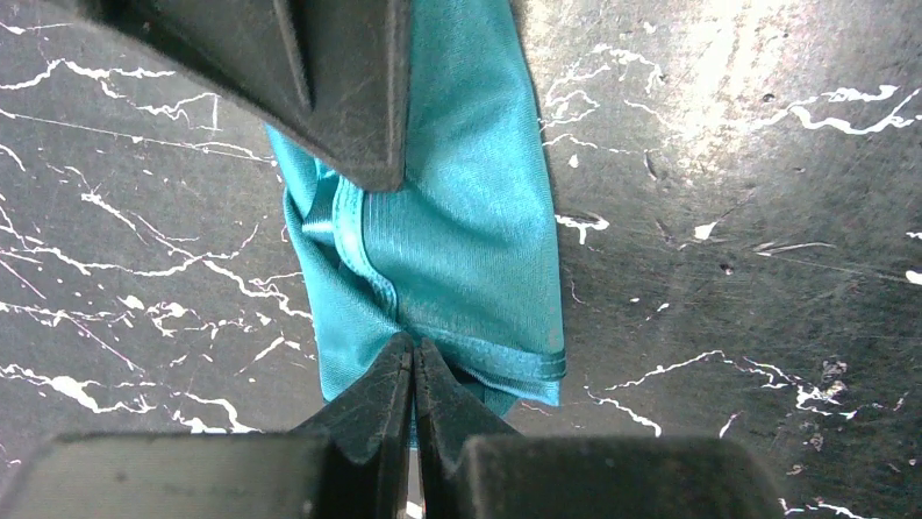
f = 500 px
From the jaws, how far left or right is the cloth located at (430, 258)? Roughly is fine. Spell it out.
right: five millimetres
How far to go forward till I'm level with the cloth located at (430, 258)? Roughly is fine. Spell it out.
sixteen millimetres
